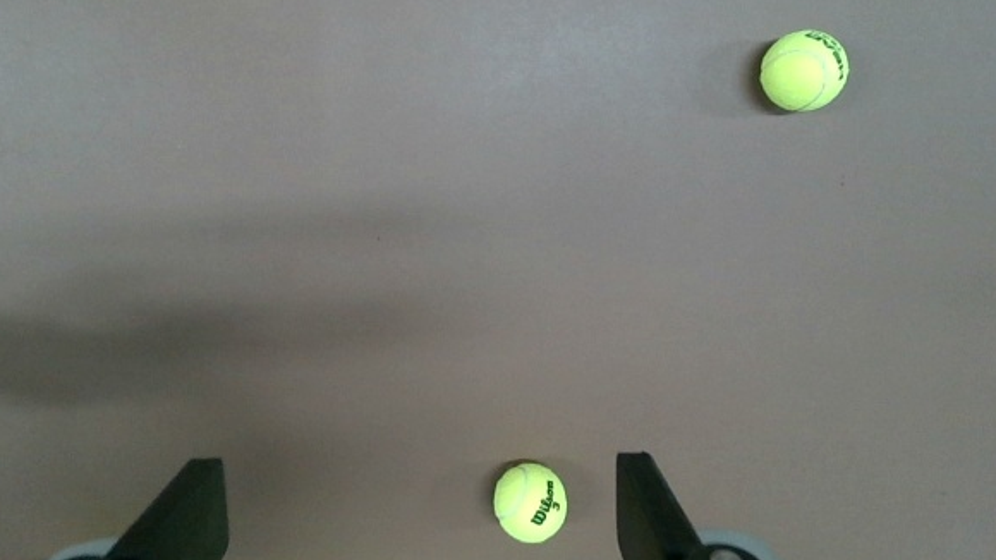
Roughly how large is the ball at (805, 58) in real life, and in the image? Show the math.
Actual span ≈ 6.6 cm
Opposite edges: (805, 30), (805, 110)
Apparent span = 110 - 30 = 80 px
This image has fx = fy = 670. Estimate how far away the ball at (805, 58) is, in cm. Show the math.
Depth = focal length * actual span / apparent span = 670 * 6.6 / 80 = 55.3 cm
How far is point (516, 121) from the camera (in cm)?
59.4
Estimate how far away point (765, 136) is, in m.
0.600
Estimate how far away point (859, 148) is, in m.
0.602
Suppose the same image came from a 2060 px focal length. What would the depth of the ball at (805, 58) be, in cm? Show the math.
Depth = focal length * actual span / apparent span = 2060 * 6.6 / 80 = 169.9 cm
